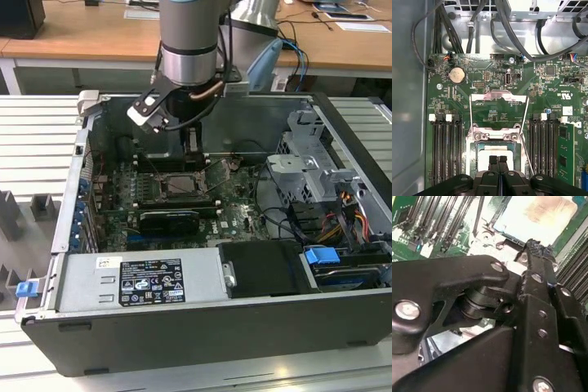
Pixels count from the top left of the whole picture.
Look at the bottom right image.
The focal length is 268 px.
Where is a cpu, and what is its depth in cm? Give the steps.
Position in the image: (537, 203)
Edge pixels: (512, 196), (563, 229)
Size in pixels = sqrt((563 - 512)**2 + (229 - 196)**2) = 61 px
Real size ~ 4.3 cm
Distance from the camera = focal length * real size / size in pixels = 268 * 4.3 / 61 = 18.9 cm
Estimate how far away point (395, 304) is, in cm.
6.9
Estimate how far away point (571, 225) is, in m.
0.194
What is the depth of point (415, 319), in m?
0.068
